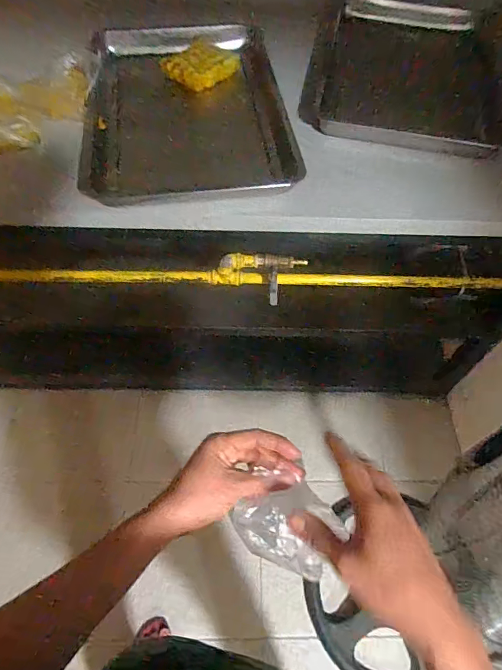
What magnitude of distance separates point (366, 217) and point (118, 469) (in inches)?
41.31

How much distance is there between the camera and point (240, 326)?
143.5cm

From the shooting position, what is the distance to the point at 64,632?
0.341m

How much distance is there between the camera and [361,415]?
1435 millimetres

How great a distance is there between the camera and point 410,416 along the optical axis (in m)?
1.409

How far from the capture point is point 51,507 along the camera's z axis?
1.366m

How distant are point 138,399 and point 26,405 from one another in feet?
1.113

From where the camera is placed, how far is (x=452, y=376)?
129.8 cm

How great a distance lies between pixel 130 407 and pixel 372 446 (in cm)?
80.3

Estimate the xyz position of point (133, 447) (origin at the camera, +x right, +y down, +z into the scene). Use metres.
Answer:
(-0.379, 0.364, 1.412)

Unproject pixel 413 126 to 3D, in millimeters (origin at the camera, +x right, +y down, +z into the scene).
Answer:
(351, -452, 945)

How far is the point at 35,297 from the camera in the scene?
1.279 metres

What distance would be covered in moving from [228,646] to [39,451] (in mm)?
787

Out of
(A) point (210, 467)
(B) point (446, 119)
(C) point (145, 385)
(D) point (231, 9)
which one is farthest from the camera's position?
(C) point (145, 385)

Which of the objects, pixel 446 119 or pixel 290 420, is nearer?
pixel 446 119

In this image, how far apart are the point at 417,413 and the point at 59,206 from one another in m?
1.169

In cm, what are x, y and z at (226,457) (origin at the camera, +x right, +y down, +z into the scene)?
(-2.2, 11.2, 40.1)

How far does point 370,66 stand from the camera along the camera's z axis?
0.954 metres

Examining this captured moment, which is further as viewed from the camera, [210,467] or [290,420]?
[290,420]

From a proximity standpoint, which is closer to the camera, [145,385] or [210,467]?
[210,467]

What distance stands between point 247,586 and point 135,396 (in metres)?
0.654

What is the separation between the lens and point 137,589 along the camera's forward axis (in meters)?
1.162

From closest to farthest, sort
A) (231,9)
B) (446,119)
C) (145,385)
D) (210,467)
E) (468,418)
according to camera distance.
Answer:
(210,467) → (446,119) → (231,9) → (468,418) → (145,385)
